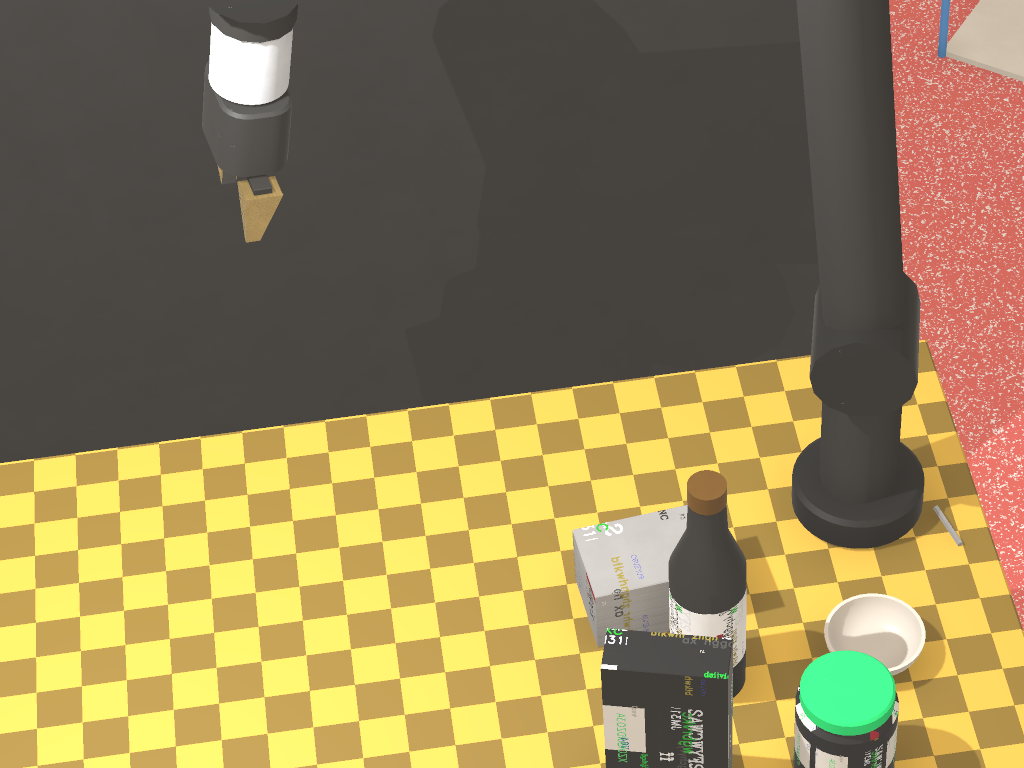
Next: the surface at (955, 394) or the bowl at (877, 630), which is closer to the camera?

bowl at (877, 630)

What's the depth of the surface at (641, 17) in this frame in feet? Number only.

8.2

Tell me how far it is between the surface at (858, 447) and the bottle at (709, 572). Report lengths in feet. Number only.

0.7

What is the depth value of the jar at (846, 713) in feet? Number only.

6.7

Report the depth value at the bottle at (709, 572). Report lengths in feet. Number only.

6.8

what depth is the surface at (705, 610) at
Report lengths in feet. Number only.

6.9

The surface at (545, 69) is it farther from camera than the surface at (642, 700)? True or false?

true

